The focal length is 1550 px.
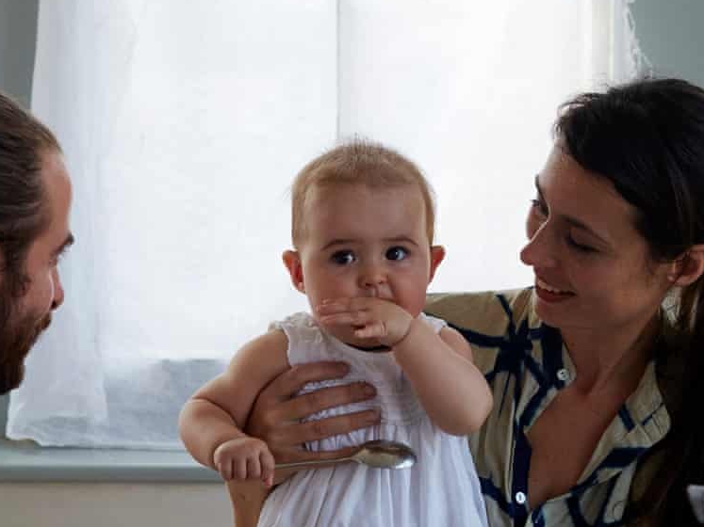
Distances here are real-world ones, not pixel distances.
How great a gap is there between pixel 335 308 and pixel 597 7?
1.28 metres

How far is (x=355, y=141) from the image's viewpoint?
7.01 feet

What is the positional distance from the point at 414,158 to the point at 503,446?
1052mm

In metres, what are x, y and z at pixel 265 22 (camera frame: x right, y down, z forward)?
(-0.16, -0.46, 2.94)

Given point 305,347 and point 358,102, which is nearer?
point 305,347

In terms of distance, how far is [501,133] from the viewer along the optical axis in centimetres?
295

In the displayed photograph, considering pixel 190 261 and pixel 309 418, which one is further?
pixel 190 261

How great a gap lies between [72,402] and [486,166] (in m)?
0.90

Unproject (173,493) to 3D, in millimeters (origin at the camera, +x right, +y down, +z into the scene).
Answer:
(-321, 416, 2804)

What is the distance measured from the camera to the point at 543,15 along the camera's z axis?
9.66ft

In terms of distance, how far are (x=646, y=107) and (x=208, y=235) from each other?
1.23m

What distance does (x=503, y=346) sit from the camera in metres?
2.07

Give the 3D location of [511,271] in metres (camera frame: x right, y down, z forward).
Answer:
(0.30, 0.02, 2.96)

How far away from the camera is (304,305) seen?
294cm

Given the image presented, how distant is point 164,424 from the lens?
9.71 feet

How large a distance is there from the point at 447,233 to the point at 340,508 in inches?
44.7

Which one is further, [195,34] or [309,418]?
[195,34]

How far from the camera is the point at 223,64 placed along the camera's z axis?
116 inches

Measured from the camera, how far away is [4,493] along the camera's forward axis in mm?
2794

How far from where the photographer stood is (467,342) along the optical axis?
6.77ft

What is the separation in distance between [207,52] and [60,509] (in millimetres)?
891
